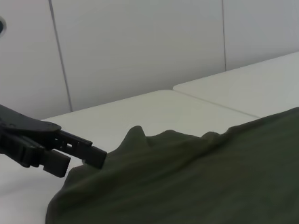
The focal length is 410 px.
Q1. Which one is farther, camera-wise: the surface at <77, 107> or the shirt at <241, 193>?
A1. surface at <77, 107>

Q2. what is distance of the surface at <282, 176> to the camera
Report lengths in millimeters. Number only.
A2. 475

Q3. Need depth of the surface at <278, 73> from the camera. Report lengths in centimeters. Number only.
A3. 90.7

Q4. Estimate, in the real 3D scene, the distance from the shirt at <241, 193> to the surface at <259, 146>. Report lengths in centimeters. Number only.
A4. 12.1

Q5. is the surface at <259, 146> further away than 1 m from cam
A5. no

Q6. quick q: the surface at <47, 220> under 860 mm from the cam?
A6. yes

